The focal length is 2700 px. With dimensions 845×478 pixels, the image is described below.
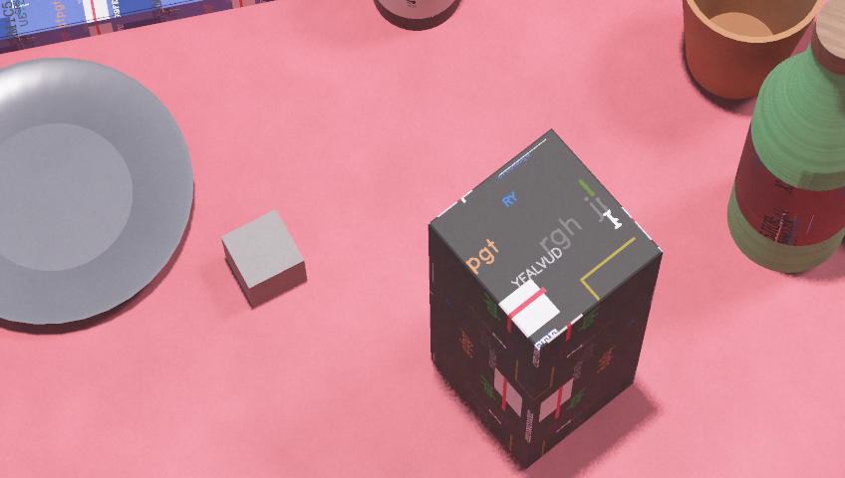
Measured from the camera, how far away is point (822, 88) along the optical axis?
1166 mm

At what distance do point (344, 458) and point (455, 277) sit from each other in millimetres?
178

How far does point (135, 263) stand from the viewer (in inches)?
52.58

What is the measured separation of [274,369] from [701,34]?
26.5 cm

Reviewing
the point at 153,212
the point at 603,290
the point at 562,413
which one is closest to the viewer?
the point at 603,290

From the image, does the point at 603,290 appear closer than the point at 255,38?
Yes

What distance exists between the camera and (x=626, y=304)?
1.173 m

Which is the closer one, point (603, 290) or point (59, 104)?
point (603, 290)

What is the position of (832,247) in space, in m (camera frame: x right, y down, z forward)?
(0.202, 0.004, 1.329)

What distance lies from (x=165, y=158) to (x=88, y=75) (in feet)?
0.199

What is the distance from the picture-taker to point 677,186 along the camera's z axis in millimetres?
1360

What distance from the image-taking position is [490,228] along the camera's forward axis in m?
1.146

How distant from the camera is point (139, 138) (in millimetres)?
1360

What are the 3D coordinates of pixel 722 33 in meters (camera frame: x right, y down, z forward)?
(0.143, -0.098, 1.284)

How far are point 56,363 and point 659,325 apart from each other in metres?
0.298

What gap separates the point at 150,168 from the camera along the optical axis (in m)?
1.355

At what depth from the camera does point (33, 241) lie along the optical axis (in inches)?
53.09
